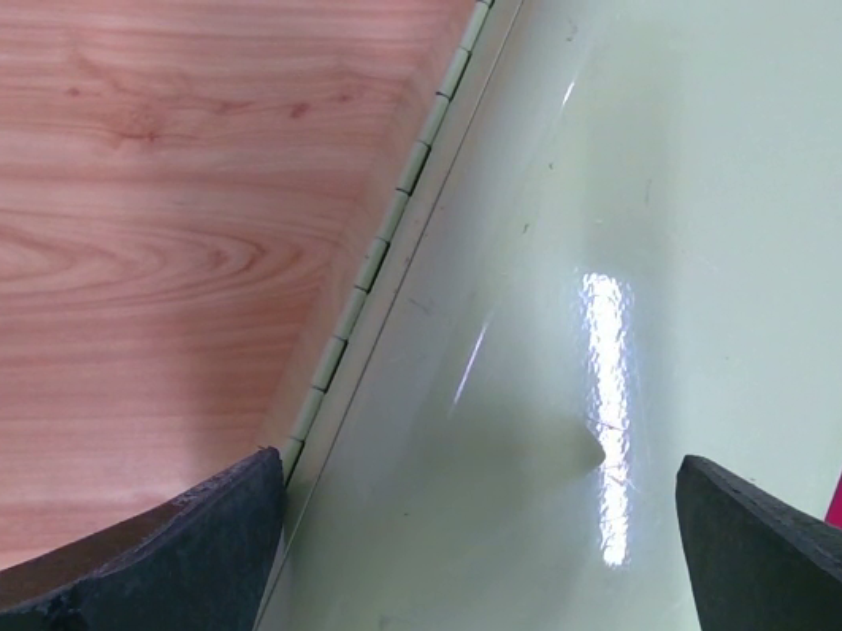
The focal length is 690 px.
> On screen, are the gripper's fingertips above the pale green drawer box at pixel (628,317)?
no
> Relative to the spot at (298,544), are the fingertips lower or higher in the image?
higher
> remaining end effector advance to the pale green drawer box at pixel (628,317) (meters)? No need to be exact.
0.03 meters
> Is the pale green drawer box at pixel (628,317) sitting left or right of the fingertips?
right
